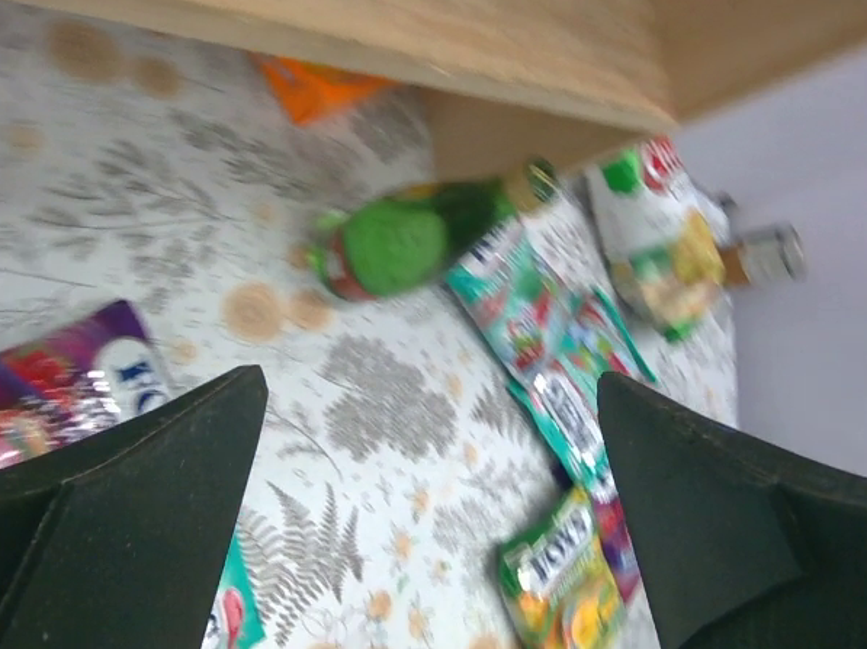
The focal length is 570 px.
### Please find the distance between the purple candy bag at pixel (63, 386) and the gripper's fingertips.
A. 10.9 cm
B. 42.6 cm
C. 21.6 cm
C

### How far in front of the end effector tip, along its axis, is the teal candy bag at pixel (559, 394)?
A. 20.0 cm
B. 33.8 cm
A

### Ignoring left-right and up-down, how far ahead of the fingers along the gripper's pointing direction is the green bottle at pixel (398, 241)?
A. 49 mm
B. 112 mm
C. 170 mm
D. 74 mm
C

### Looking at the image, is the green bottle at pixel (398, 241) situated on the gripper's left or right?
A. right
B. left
B

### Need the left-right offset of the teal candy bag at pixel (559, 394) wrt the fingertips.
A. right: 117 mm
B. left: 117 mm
A

